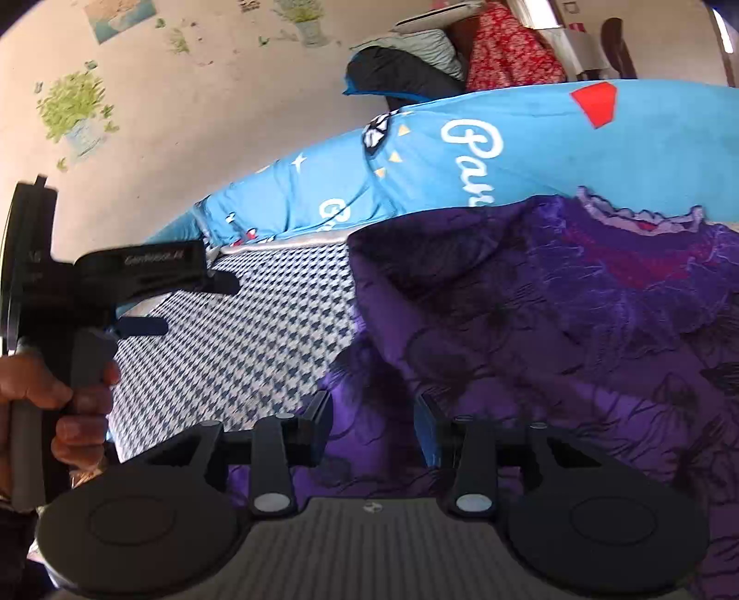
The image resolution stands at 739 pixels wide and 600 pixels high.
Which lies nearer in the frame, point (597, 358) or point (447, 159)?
point (597, 358)

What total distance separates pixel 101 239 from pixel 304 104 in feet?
3.718

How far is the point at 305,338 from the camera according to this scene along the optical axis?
0.408 meters

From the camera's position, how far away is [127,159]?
1053 mm

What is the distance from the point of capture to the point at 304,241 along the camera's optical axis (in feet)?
2.155

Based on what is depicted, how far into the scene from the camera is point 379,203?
53.7 centimetres

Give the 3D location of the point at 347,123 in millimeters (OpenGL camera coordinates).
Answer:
(-126, 1027, -1582)

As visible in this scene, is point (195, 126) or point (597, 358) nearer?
point (597, 358)

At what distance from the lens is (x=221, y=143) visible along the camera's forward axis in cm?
127.7

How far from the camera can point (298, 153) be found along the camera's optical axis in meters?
0.634

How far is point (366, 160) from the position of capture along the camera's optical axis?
506mm

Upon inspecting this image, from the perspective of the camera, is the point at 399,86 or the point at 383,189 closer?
the point at 383,189

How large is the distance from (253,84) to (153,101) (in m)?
0.483

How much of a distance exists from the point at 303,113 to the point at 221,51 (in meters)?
0.539

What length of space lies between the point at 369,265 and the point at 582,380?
19.4cm

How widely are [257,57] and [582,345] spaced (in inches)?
69.97

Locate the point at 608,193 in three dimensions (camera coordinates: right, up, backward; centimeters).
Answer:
(27.4, 14.7, -30.9)

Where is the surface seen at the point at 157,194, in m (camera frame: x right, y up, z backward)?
(-0.904, 0.533, -1.179)

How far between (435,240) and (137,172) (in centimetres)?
140.4

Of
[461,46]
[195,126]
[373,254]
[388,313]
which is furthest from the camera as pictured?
[195,126]

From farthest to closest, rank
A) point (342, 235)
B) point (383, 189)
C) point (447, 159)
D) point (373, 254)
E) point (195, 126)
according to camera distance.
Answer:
1. point (195, 126)
2. point (342, 235)
3. point (383, 189)
4. point (447, 159)
5. point (373, 254)

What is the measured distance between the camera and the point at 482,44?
955 mm

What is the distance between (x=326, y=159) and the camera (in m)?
0.567
